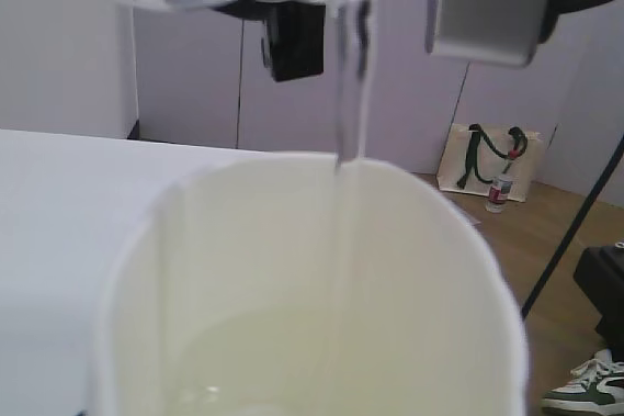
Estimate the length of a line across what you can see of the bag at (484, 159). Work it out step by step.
Physical span ≈ 36.8 cm
Endpoints: (443, 154), (536, 167)
Span in pixels = √((536 - 443)² + (167 - 154)²) = 94 px
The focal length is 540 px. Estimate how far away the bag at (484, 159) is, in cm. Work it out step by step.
Distance from the camera = focal length · physical span / span in pixels = 540 · 36.8 / 94 = 211.4 cm
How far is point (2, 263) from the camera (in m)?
0.31
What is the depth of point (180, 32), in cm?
179.1
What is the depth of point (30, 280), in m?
0.30
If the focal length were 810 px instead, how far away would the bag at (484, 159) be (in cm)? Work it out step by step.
Distance from the camera = focal length · physical span / span in pixels = 810 · 36.8 / 94 = 317.1 cm
